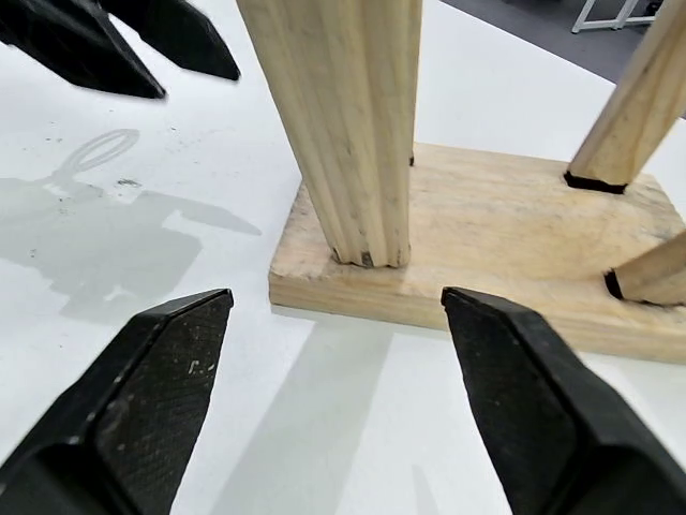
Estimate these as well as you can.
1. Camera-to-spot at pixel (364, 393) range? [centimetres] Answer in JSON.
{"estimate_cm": 14.9}
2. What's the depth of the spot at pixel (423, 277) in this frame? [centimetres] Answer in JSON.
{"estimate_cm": 16.0}
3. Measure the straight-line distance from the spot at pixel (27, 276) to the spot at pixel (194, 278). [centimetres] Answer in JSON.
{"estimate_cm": 9.2}
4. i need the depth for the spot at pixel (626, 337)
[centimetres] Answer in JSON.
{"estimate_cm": 15.3}
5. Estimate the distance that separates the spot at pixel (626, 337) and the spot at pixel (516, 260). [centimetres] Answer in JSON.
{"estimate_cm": 5.9}
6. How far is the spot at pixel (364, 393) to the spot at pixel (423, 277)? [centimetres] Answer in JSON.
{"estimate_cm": 6.2}
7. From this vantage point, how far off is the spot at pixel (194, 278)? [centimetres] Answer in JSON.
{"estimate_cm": 18.2}
